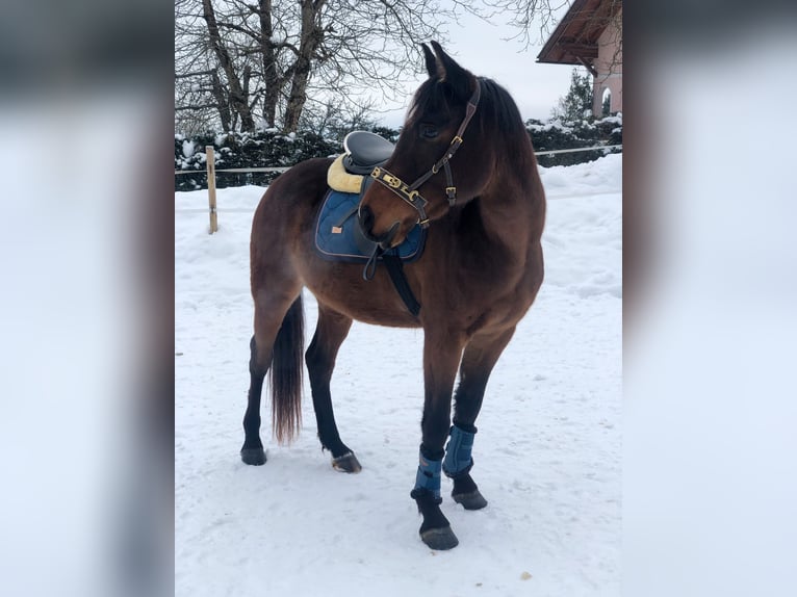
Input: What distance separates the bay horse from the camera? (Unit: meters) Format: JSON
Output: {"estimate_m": 3.25}
